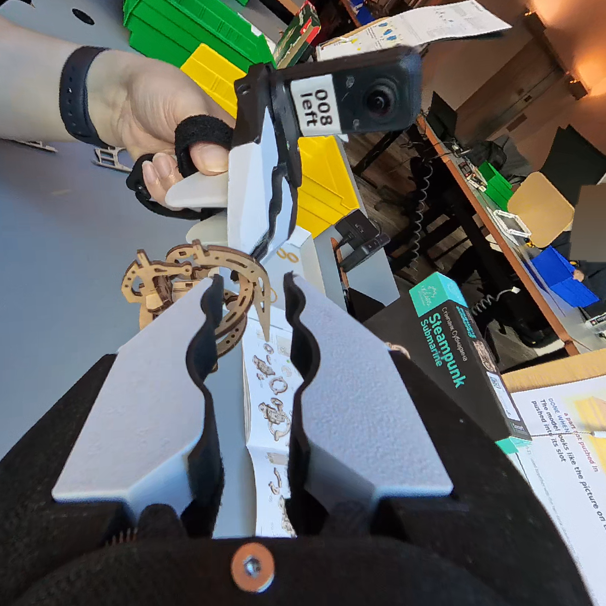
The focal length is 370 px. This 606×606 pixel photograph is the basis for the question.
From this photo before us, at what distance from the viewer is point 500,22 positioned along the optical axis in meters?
1.02

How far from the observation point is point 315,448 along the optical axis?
0.07 m

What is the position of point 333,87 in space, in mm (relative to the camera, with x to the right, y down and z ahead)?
(17, -138, 245)

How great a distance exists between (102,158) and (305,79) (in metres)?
0.30

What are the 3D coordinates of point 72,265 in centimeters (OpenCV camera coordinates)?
(-22.2, -3.6, 33.0)

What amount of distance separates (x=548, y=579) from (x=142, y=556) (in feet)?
0.19

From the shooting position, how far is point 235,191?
0.17 m

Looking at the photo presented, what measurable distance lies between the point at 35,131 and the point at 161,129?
0.14 metres

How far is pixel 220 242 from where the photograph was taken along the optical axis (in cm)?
20.4

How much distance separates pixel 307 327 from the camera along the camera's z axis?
104mm

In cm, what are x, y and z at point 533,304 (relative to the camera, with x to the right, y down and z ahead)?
(97.7, 0.9, 174.7)

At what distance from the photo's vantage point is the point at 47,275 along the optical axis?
1.010 feet

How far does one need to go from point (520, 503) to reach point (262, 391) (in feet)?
1.13

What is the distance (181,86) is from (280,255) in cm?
35.9

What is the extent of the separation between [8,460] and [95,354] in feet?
0.89

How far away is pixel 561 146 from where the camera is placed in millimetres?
1839

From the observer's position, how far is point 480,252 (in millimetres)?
1999

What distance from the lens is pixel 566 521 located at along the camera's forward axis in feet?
1.13
